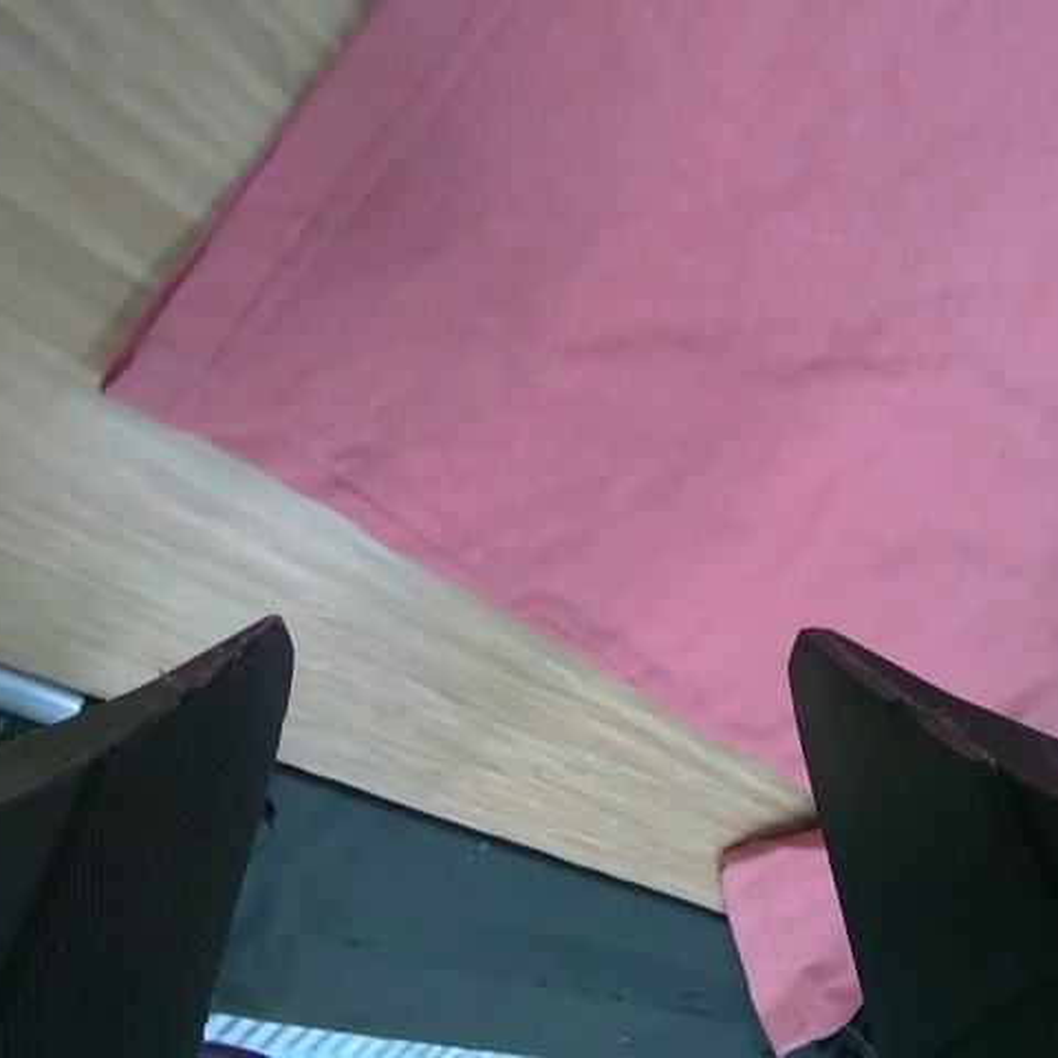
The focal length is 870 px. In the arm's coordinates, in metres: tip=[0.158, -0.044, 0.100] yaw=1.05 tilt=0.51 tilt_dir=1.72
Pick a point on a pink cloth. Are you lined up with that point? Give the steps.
Pink cloth: at (708, 325)
Where the gripper would land: (403, 425)
Gap right in the image ≈ 0.087 m
Gap up in the image ≈ 0.014 m
Image right, in the arm's axes = (cos(yaw), sin(yaw)) = (cos(1.05), sin(1.05)) = (0.498, 0.867)
Image up, in the arm's axes = (-sin(yaw), cos(yaw)) = (-0.867, 0.498)
Move = gap right * image right + gap up * image up = 0.087 * (0.498, 0.867) + 0.014 * (-0.867, 0.498) = (0.031, 0.082) m
New position = tip + move = (0.158, -0.044) + (0.031, 0.082) = (0.189, 0.038) m
Distance to move = sqrt(0.031^2 + 0.082^2) = 0.088 m
Lined up (within 0.02 m)? 0.088 >= 0.02, so no
